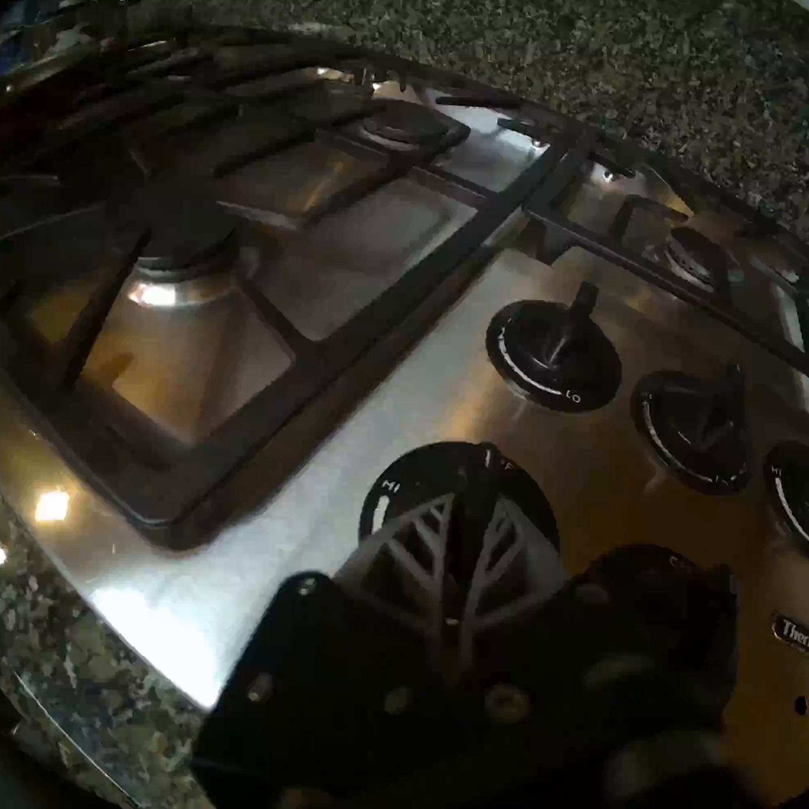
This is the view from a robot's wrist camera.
Sweeping your eyes across the image from left to right, which do you reach first, the black stove knob at x=548, y=348 or the large knob at x=689, y=419? -> The black stove knob.
Would denying that the large knob at x=689, y=419 is to the left of the black stove knob at x=548, y=348 be a mistake? -> No.
